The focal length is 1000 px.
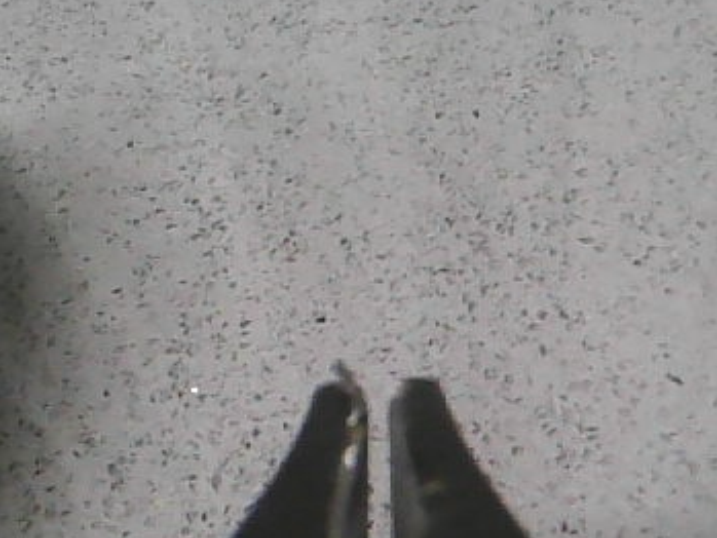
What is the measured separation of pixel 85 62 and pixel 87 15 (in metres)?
0.027

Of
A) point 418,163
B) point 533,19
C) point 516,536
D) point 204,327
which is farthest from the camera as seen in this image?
point 533,19

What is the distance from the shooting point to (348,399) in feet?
0.353

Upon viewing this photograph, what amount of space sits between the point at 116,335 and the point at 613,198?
0.141 metres

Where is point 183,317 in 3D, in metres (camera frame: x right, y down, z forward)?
(-0.047, 0.013, 0.275)

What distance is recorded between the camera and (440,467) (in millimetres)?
92

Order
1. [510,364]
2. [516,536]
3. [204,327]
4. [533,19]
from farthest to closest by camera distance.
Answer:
[533,19] > [204,327] > [510,364] > [516,536]

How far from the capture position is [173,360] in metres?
0.267

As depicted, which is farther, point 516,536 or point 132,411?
point 132,411

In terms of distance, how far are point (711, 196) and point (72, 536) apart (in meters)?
0.185

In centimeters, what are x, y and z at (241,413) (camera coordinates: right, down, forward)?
(-2.9, 3.6, 25.4)

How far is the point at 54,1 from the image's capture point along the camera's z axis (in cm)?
37.3

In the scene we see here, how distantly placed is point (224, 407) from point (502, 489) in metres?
0.071

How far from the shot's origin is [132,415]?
0.846ft

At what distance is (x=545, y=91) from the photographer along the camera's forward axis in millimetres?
309

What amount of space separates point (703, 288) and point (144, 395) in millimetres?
145

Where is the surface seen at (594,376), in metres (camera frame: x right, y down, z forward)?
(0.057, 0.026, 0.246)

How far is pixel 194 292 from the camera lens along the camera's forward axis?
0.279 metres

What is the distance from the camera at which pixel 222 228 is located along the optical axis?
29.3cm

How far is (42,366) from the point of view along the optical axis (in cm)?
27.1

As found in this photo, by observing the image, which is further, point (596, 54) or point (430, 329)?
point (596, 54)

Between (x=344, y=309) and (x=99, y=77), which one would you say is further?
(x=99, y=77)

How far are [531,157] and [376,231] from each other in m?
0.051
